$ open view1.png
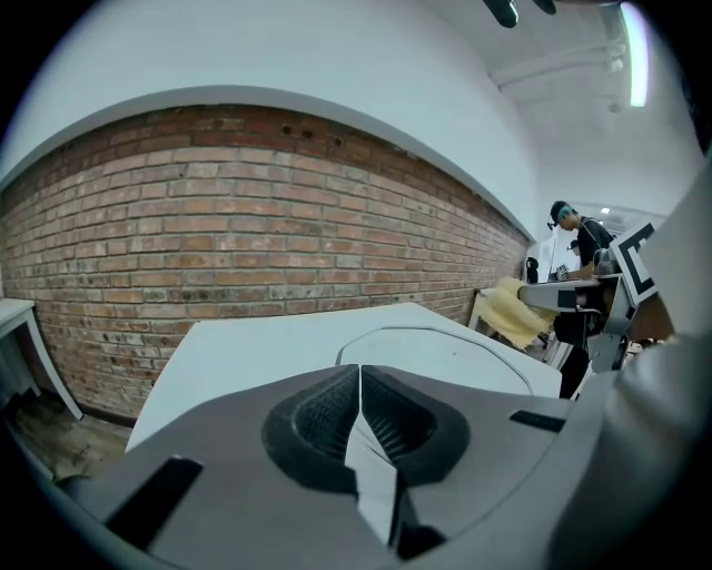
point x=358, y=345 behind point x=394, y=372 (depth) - 11.5 inches
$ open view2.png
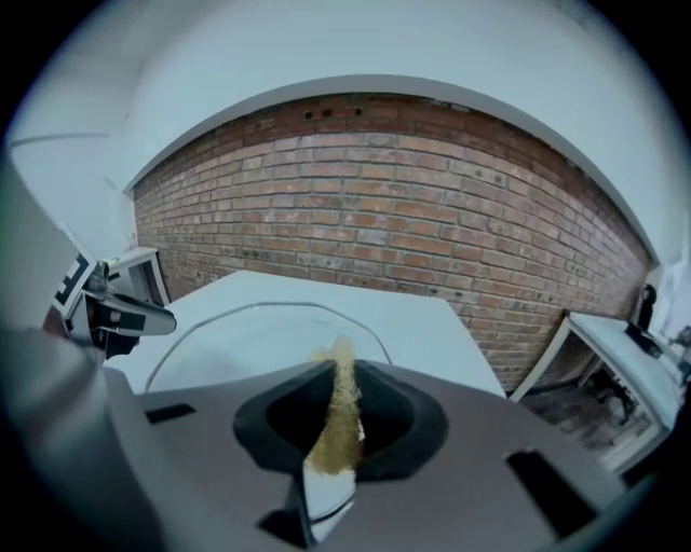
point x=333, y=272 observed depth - 25.8 inches
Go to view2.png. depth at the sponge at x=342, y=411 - 3.6 inches
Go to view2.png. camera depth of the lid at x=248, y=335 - 11.6 inches
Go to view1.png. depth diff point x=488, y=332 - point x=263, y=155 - 48.3 inches
